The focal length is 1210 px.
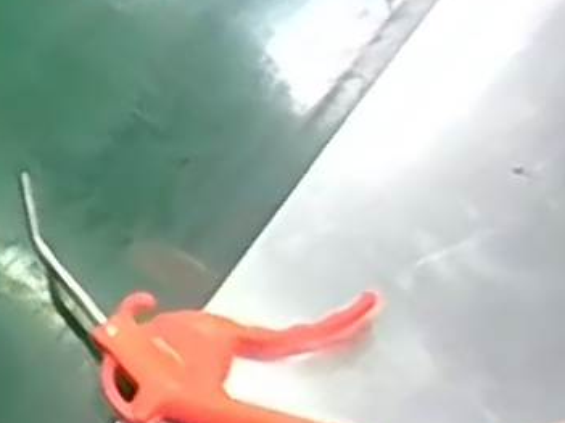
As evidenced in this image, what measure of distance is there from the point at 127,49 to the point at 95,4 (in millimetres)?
40

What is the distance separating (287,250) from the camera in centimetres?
60.9

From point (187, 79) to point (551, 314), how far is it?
0.220 meters

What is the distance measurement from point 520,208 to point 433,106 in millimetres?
74

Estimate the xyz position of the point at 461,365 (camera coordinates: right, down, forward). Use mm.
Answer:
(82, 72, 570)

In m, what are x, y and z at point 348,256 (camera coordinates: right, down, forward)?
(0.032, 0.022, 0.595)

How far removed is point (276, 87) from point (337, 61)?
0.140 feet

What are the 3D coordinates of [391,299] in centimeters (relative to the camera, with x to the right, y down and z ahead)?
(5.1, 4.2, 58.1)

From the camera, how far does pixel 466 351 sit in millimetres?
574

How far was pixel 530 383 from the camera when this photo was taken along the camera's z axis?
1.877ft

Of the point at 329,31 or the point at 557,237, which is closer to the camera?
the point at 557,237

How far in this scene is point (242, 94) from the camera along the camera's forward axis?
2.112ft

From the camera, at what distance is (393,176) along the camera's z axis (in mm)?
617

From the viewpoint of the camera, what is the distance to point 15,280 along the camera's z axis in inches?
23.62

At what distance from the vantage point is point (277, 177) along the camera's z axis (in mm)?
622

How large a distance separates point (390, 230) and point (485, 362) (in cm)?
7.8

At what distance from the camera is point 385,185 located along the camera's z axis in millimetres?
614

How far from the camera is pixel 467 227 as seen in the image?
0.606 metres

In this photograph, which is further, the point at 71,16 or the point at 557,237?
the point at 71,16

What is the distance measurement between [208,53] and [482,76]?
0.468 ft
